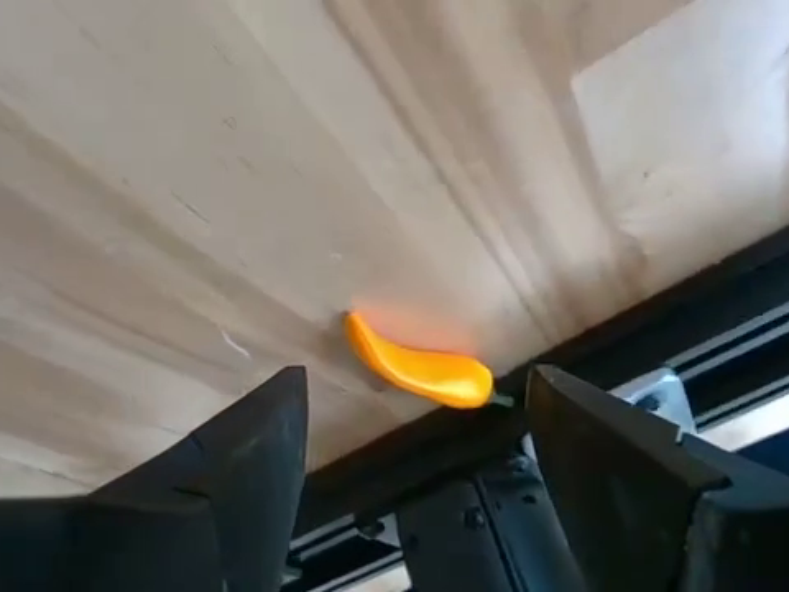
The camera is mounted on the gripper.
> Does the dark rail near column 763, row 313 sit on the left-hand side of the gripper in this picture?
No
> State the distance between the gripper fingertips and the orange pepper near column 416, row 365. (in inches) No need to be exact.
2 inches
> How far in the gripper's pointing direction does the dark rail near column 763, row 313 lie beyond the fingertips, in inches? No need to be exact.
2 inches
